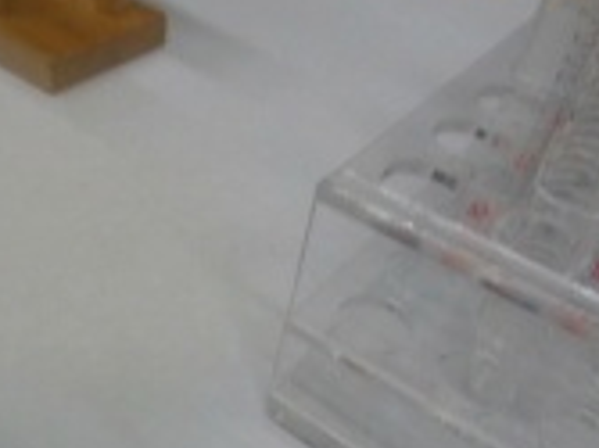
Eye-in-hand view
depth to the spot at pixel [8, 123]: 27.3 cm.
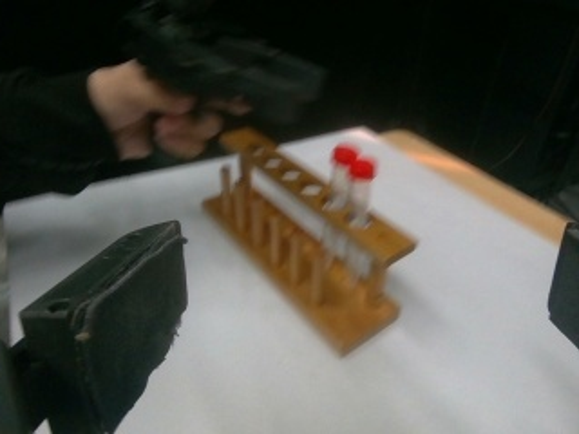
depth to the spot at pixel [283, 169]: 37.2 cm.
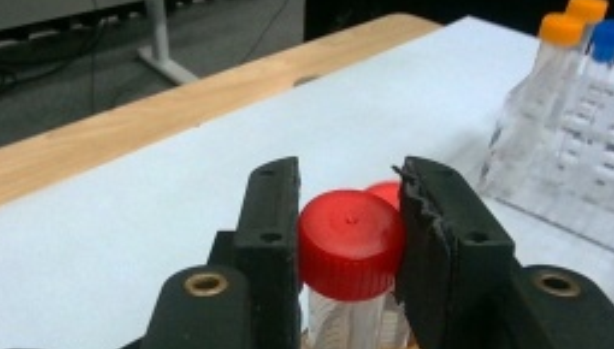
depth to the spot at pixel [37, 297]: 26.0 cm.
